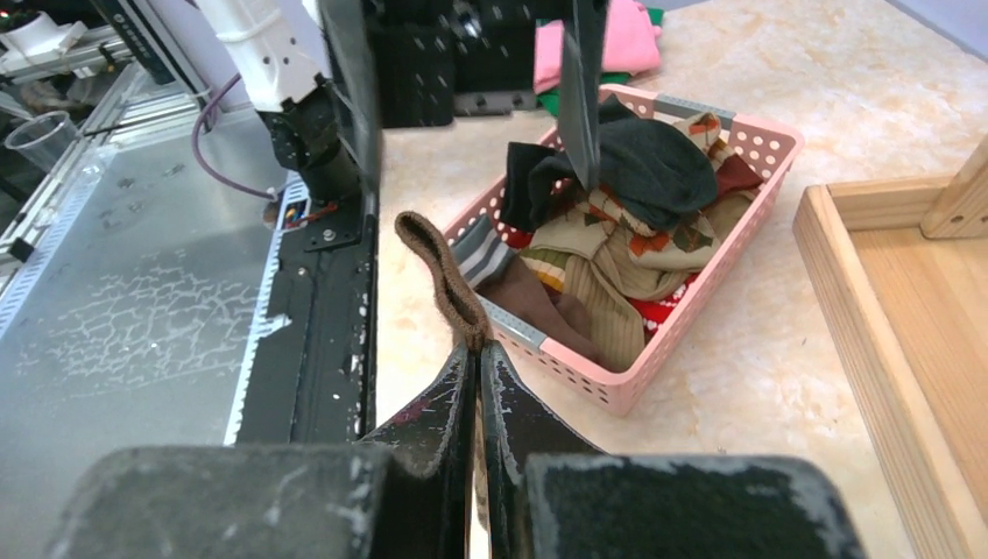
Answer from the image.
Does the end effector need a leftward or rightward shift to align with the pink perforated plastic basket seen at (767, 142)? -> That's right.
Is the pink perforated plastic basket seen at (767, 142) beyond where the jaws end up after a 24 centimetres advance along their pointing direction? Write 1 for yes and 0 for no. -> 1
